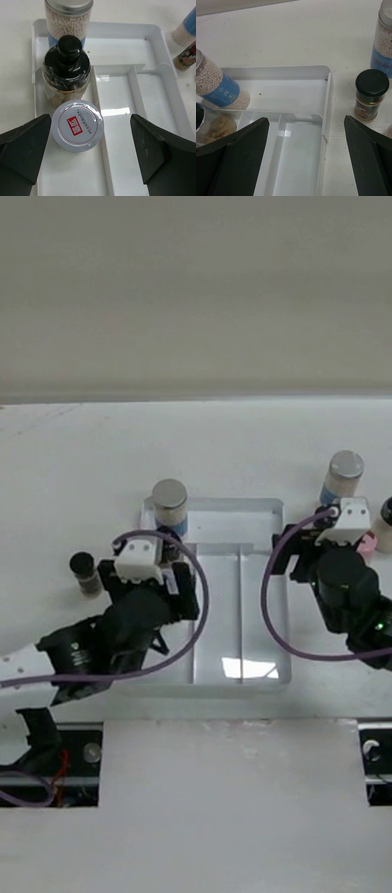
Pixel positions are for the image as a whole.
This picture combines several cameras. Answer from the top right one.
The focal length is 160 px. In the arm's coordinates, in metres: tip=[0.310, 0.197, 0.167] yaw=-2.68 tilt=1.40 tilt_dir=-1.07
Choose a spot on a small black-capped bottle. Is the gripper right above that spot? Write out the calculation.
Small black-capped bottle: pixel (371, 96)
Going straight down, the gripper lands at: (328, 152)
Offset right in the image: about 0.069 m
Offset up in the image: about 0.043 m
Image right, in the arm's axes = (cos(yaw), sin(yaw)) = (cos(-2.68), sin(-2.68)) = (-0.895, -0.445)
Image up, in the arm's axes = (-sin(yaw), cos(yaw)) = (0.445, -0.895)
Move = offset right * image right + offset up * image up = 0.069 * (-0.895, -0.445) + 0.043 * (0.445, -0.895) = (-0.043, -0.069) m
New position = tip + move = (0.310, 0.197) + (-0.043, -0.069) = (0.267, 0.128) m
Distance to move = sqrt((-0.043)^2 + (-0.069)^2) = 0.081 m
Lined up (within 0.02 m)? 0.081 >= 0.02, so no
